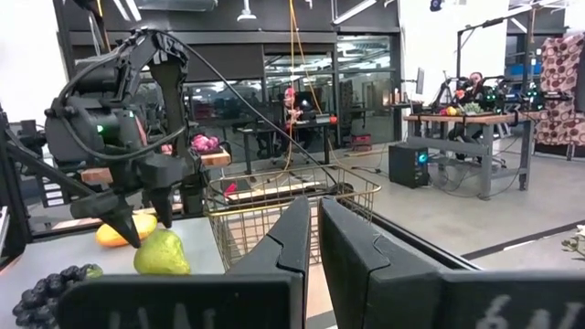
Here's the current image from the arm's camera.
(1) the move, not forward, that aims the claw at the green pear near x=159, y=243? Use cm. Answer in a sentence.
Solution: To face the green pear near x=159, y=243 head-on, the hand should translate 21.6 cm left and 22.6 cm down.
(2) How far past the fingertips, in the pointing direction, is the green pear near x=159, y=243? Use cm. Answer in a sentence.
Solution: Ignoring sideways offset, the green pear near x=159, y=243 is ahead of the fingertips along the gripper's axis by 29.2 cm.
